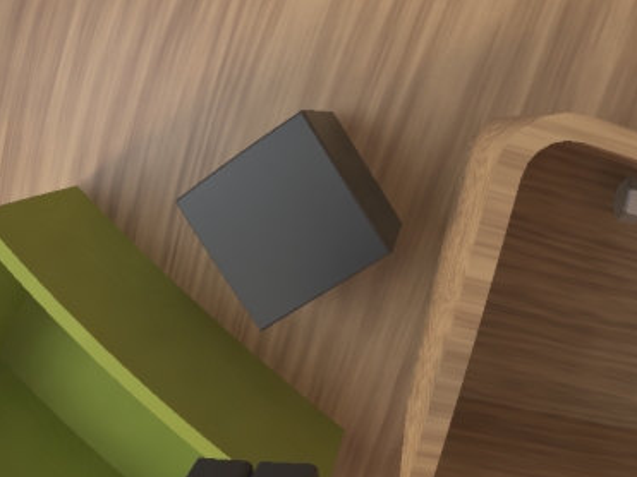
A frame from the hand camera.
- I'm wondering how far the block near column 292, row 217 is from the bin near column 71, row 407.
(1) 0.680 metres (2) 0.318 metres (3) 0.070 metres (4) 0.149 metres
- 4
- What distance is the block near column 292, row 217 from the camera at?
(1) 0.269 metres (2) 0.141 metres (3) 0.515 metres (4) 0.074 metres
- 2
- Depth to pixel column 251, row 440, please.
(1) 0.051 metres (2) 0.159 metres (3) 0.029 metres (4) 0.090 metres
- 2
